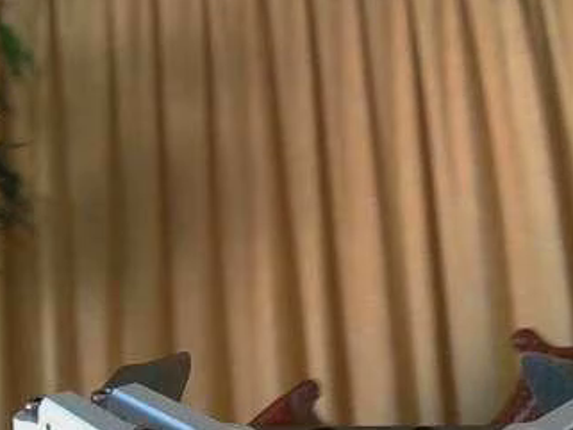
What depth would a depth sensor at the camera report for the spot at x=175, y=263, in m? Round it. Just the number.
2.3

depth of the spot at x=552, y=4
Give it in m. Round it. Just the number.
2.4

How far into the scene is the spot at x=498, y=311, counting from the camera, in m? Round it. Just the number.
2.2

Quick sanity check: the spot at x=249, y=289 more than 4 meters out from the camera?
no

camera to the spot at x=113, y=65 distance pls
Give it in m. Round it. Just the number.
2.4

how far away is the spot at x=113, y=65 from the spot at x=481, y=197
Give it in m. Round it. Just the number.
1.3

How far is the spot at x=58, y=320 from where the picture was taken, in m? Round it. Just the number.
2.3

